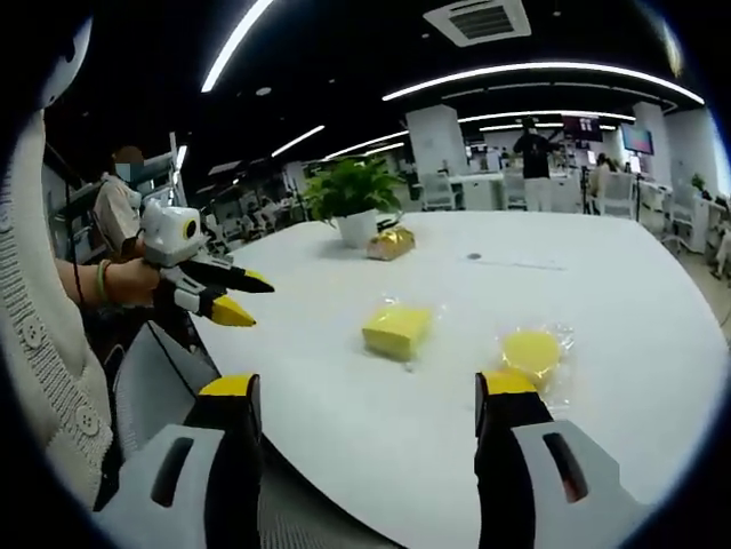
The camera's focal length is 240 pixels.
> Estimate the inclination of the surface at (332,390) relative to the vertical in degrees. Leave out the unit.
90
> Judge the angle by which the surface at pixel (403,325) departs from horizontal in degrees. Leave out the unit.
0
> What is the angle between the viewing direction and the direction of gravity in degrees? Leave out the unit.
68
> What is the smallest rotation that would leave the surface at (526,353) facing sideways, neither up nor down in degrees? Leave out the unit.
84
